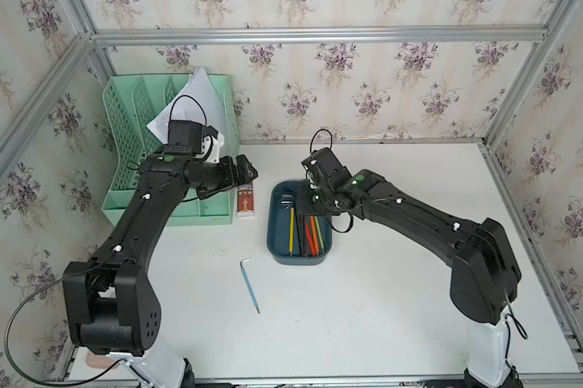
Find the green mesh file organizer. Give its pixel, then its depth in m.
(131, 101), 0.975 m
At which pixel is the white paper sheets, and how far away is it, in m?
(197, 101), 0.755 m
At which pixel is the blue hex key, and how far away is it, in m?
(246, 280), 0.924 m
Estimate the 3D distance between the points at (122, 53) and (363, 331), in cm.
96.4
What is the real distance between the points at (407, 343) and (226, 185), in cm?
53.7
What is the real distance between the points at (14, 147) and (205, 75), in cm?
48.4
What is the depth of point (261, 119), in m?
1.210
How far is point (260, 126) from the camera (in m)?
1.229
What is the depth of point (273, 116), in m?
1.201
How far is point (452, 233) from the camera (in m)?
0.529
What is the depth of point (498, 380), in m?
0.622
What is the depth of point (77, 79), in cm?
87.0
